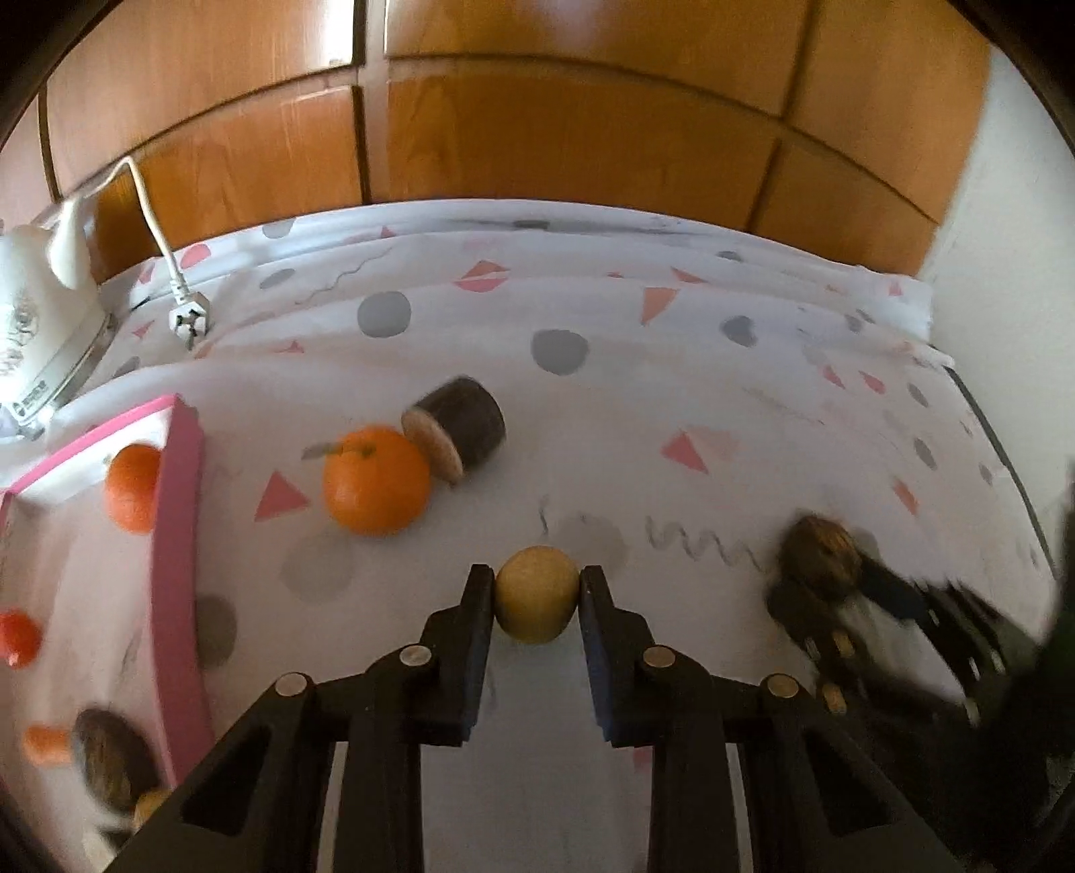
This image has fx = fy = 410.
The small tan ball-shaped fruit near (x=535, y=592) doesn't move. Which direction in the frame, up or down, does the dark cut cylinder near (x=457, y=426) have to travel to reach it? Down.
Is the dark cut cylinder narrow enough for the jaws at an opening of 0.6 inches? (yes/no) No.
